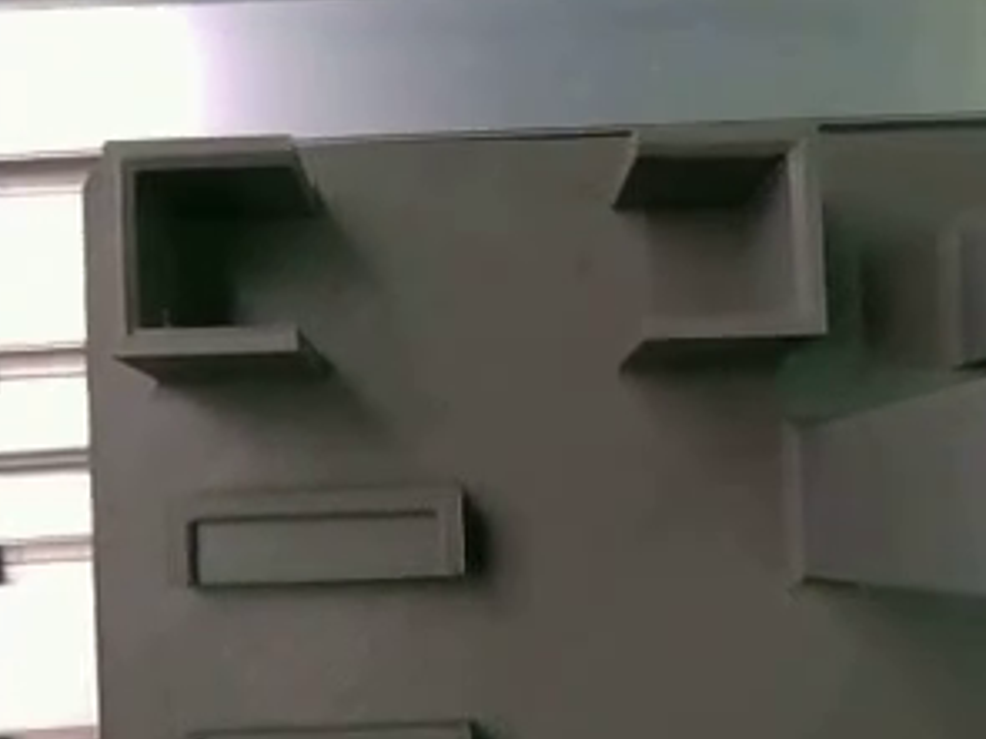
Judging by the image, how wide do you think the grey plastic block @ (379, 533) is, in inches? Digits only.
0.7
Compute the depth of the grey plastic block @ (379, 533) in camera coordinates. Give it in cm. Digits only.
26.0
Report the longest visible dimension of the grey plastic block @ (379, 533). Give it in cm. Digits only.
5.5
